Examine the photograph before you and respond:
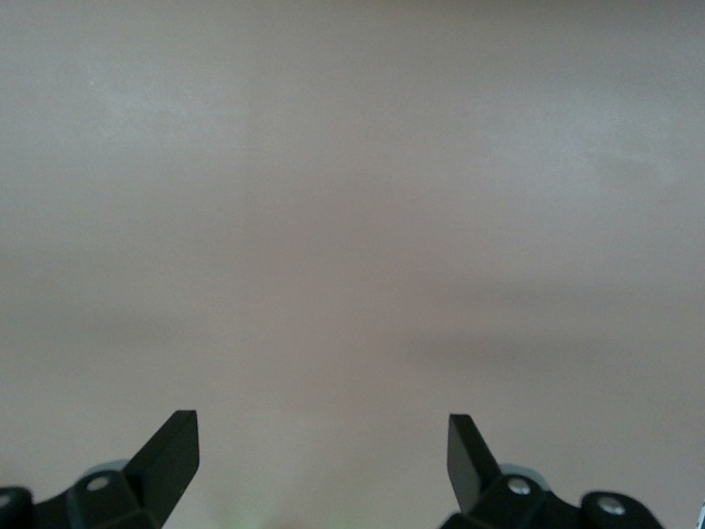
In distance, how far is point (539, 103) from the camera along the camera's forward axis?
21.41 inches

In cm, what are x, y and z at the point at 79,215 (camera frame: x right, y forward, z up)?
(-36.3, 55.7, 6.7)

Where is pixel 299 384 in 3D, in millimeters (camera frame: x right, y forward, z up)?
(-81, 611, -169)

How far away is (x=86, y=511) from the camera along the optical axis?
0.095 meters

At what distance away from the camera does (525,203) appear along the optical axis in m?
0.569

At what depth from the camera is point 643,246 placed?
0.583 m

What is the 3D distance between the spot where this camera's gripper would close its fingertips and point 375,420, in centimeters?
49.2

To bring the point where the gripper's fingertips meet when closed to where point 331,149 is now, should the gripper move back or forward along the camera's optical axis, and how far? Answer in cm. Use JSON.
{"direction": "forward", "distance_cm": 38.5}

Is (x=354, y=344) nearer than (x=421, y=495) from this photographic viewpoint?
Yes

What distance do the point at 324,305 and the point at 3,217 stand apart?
0.437 m

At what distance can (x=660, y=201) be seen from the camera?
57.1cm

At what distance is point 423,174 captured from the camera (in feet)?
1.832

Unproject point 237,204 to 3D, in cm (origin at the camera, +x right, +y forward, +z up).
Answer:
(-15.5, 55.9, 8.1)

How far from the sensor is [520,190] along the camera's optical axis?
0.565m

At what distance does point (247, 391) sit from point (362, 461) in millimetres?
203

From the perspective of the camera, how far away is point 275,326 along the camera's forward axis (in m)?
0.593

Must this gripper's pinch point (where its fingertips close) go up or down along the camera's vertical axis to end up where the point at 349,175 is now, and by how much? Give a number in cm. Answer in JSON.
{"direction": "up", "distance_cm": 17.8}

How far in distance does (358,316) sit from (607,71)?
1.487 feet

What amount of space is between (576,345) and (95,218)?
27.03 inches

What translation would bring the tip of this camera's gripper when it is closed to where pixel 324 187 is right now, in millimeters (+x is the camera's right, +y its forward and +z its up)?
(-30, 394, 162)

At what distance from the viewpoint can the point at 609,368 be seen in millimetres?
616

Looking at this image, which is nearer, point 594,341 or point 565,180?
point 565,180

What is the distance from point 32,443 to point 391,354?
1.779 feet

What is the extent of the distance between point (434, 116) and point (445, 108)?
0.017m
